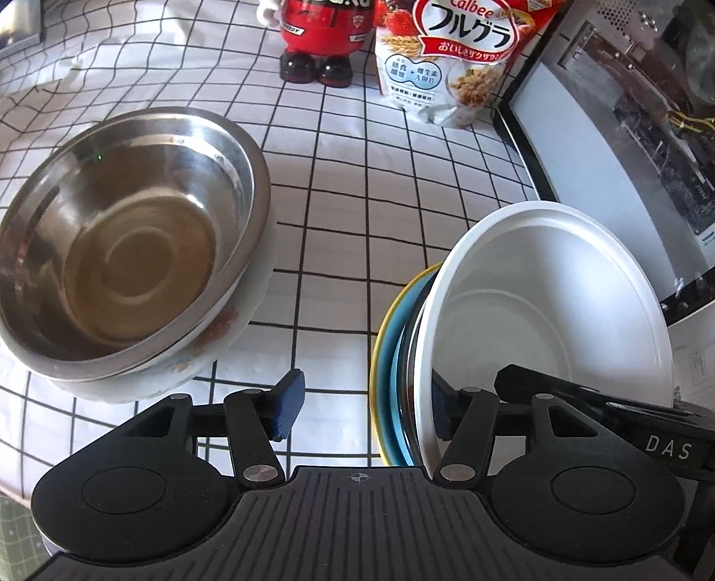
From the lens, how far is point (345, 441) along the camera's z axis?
0.182 m

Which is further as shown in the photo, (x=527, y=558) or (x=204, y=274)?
(x=204, y=274)

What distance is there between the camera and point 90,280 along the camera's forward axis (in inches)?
6.43

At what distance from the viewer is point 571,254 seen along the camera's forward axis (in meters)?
0.136

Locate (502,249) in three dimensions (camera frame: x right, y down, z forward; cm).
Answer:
(6.5, -2.0, 14.2)

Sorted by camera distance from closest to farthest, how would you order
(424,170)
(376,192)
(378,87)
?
(376,192) < (424,170) < (378,87)

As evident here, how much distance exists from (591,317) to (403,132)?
0.892 ft

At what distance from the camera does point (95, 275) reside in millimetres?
166

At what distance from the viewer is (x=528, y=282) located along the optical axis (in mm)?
153

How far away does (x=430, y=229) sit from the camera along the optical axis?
10.74 inches

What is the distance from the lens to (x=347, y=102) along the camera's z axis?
1.087 ft

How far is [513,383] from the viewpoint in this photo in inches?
5.55

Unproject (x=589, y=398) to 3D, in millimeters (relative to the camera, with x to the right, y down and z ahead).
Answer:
(96, 44, 112)

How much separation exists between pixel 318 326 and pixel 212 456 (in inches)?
4.08

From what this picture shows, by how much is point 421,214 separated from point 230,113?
21.4 centimetres

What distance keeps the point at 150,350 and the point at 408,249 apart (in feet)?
0.645

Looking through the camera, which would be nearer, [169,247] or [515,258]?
[515,258]

